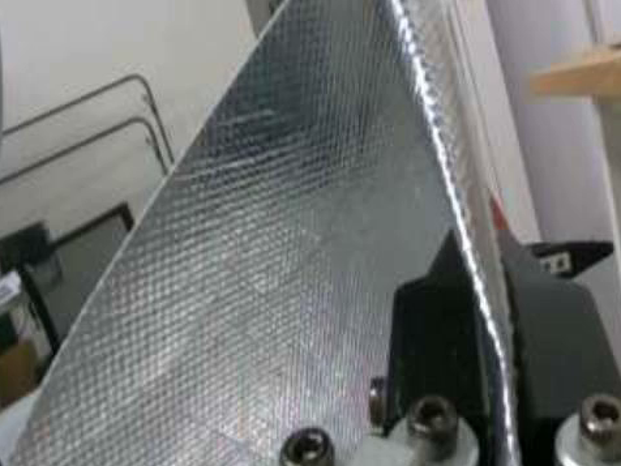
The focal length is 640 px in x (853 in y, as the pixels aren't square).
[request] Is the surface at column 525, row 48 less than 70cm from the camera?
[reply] nope
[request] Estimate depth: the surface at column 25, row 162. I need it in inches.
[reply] It's roughly 117.7in from the lens.
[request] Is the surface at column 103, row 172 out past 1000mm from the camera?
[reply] yep
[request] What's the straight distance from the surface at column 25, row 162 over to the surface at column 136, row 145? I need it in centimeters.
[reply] I'd say 47.1cm.
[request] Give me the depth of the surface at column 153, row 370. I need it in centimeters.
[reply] Somewhere near 17.3cm.
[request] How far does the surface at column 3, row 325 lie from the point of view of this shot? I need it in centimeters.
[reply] It's 215.7cm away.
